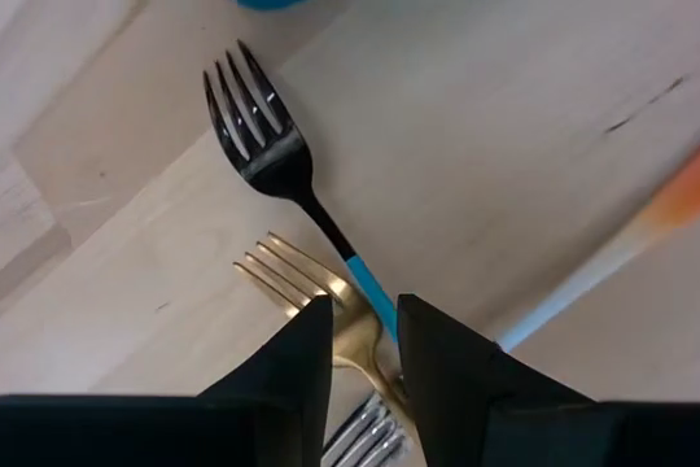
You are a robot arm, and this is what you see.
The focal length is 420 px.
Q1. If this photo were mirrored left to right, would the orange-handled fork @ 670,206 end up on the left half?
A1. yes

Q2. Pushing it away from the image centre, which direction does the orange-handled fork @ 670,206 go: right or left?
A2. right

